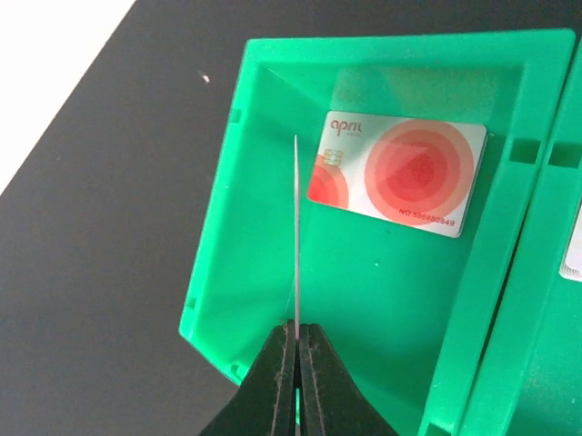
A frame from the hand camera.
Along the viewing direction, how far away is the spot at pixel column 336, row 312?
Roughly 20.9 cm from the viewpoint.
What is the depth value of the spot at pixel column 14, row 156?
The depth is 45.5 cm.
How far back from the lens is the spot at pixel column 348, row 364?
It's roughly 20.3 cm from the lens.
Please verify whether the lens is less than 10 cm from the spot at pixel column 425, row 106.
nope
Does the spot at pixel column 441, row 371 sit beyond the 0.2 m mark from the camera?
nope
